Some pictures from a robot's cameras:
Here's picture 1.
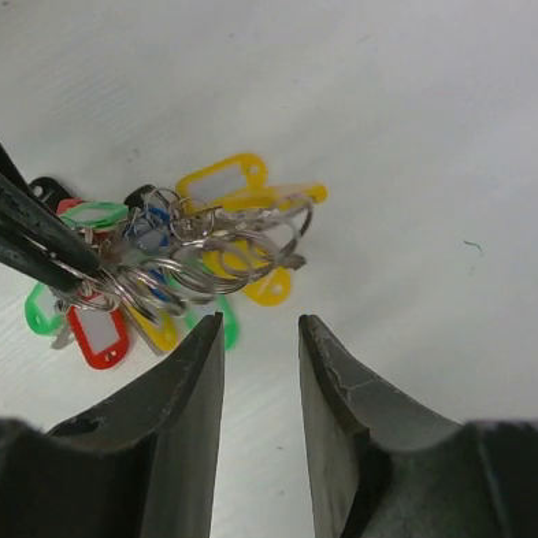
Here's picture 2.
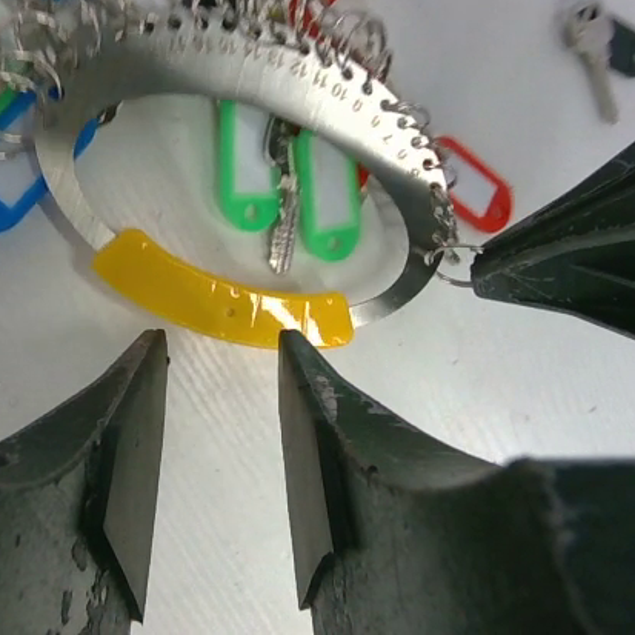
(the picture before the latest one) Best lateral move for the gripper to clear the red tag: right.
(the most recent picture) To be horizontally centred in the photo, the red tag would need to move left.
